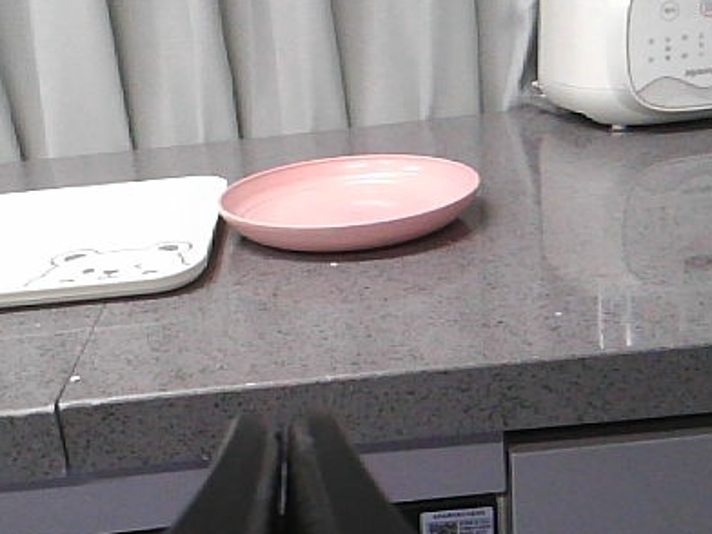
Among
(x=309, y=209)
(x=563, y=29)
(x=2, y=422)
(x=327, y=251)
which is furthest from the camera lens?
(x=563, y=29)

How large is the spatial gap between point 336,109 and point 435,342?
2.038 feet

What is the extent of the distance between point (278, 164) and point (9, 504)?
1.678 feet

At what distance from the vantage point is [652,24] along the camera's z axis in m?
0.837

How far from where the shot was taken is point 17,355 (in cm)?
50.7

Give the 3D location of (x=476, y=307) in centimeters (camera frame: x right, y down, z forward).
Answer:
(6.9, 2.3, 52.3)

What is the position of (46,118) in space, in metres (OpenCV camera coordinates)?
(-0.362, -0.173, 1.031)

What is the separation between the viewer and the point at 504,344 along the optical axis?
475 mm

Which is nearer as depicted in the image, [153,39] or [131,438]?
[131,438]

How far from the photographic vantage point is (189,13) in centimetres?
100.2

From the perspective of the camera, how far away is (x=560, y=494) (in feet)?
1.639

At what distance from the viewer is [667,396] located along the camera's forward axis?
1.543ft

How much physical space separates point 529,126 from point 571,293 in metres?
0.478

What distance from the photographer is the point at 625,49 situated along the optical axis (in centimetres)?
84.7

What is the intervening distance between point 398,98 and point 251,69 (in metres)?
0.177

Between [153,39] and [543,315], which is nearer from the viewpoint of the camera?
[543,315]

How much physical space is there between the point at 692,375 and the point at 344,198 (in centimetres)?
33.8

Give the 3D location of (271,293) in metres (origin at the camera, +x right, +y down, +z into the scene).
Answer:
(-0.053, 0.017, 0.566)

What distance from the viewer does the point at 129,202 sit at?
77.9 cm

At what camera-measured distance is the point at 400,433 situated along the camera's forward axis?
467 mm

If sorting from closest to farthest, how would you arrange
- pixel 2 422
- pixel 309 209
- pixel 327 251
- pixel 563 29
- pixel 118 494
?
pixel 2 422 < pixel 118 494 < pixel 327 251 < pixel 309 209 < pixel 563 29

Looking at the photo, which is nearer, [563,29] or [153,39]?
[563,29]

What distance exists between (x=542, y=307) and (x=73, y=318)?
0.283 m
